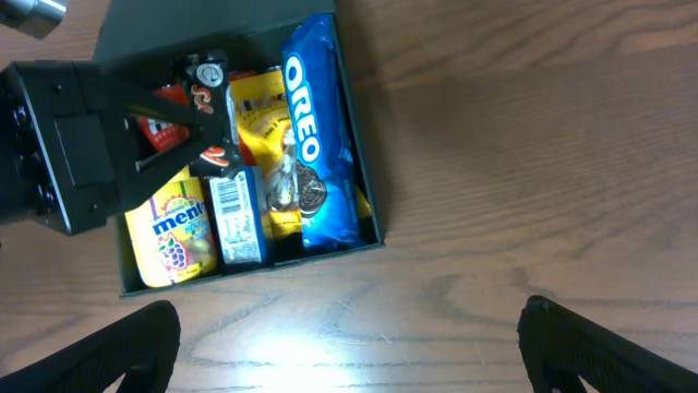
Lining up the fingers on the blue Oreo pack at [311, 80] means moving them 0.03 m to the left and 0.04 m up.
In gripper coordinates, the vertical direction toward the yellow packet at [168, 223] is down.
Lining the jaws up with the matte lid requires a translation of 0.16 m to the left and 0.08 m up.
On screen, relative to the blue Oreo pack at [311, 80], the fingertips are lower.
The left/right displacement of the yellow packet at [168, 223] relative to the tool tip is 0.12 m to the left.
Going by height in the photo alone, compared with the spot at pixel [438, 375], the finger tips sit higher.
